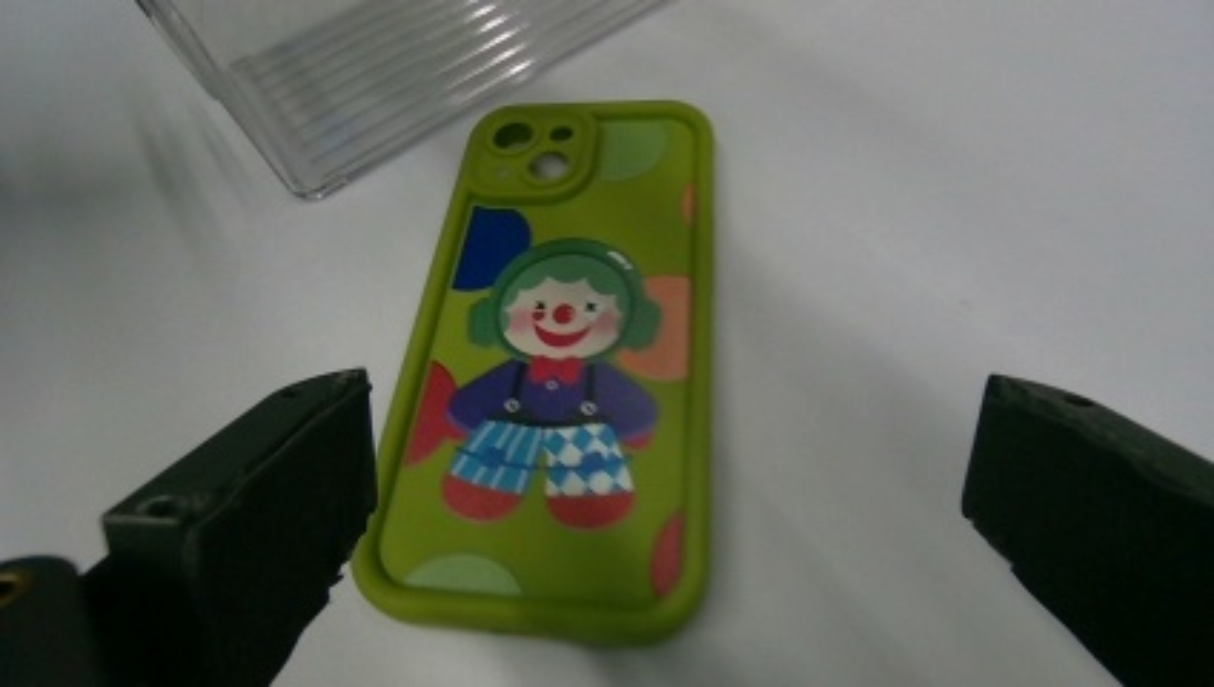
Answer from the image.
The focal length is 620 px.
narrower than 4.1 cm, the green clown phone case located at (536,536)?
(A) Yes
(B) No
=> B
